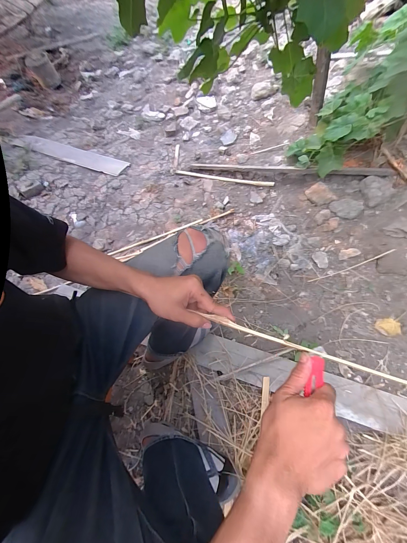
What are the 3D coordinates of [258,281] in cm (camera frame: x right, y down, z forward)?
(21.1, 4.0, 89.4)

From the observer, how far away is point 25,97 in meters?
1.728

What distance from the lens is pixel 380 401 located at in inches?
26.95

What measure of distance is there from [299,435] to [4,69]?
9.635 feet

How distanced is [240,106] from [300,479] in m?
1.596

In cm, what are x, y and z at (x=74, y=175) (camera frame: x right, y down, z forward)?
(-67.7, -50.5, 122.5)

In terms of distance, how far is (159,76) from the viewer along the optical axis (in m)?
1.587

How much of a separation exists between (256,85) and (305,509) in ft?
6.027

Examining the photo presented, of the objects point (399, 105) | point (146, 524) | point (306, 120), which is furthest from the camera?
point (306, 120)

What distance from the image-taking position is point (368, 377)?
71.6 centimetres

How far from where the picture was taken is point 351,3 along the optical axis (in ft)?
1.360

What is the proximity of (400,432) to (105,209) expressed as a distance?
1328 millimetres

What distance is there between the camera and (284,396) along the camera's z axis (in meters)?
0.292

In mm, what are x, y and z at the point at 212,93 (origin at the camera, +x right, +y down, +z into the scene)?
(53, -1055, 1381)

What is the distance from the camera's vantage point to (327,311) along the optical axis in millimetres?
824

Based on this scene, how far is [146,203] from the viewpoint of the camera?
1118 mm

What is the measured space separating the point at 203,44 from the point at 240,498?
76.1 cm

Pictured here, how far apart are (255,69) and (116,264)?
1.665 meters

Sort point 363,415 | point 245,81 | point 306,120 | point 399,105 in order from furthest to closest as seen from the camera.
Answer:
point 245,81 → point 306,120 → point 399,105 → point 363,415

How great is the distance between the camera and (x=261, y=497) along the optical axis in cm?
23.6

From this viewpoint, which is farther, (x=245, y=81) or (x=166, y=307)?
(x=245, y=81)

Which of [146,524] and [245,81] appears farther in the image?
[245,81]

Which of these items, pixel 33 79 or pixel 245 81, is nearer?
pixel 245 81
